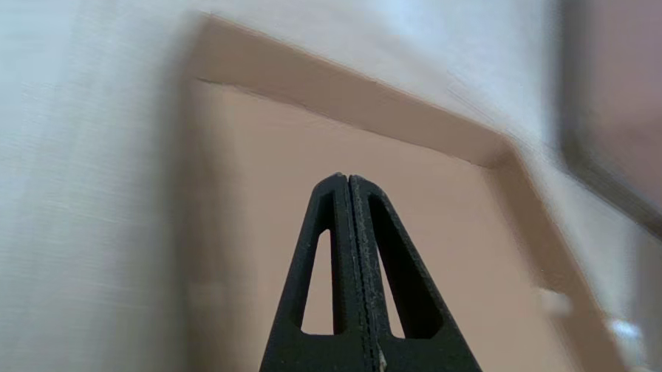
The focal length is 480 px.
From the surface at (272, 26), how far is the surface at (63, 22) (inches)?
5.5 in
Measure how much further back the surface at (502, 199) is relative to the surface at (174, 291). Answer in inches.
6.2 in
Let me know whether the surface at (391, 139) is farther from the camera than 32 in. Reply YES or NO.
NO
